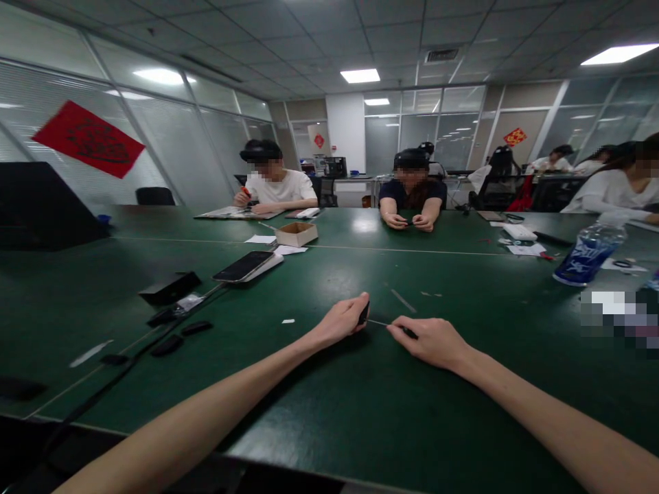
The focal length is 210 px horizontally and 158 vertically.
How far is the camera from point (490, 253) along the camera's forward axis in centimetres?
61.4

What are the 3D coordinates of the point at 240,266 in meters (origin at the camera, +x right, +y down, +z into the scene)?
(-0.223, 0.068, 0.602)

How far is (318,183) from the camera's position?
150.1 centimetres

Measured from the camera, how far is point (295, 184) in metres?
1.441

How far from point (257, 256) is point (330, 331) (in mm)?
402

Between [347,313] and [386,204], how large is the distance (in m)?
0.873

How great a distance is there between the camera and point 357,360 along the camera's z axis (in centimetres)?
32.0

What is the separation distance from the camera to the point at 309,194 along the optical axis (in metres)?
1.401

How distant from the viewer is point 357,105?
417.1cm

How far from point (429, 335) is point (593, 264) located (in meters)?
0.472

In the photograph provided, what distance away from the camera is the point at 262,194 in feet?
5.095

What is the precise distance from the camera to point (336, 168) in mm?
3141

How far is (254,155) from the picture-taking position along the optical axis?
1308 millimetres

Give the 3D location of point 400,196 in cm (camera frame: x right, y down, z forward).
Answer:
(42.2, -39.4, 121.0)

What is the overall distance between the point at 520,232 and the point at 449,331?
695 mm

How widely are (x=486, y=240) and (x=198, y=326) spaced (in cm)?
87.5

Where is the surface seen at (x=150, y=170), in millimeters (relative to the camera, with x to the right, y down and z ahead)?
(-2424, -1418, 3443)

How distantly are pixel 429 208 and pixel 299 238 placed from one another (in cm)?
63.8
